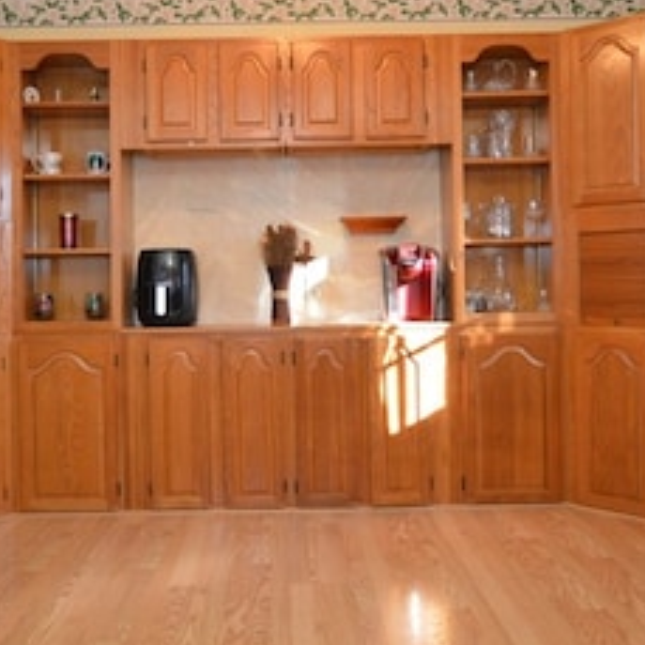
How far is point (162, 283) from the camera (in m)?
3.766
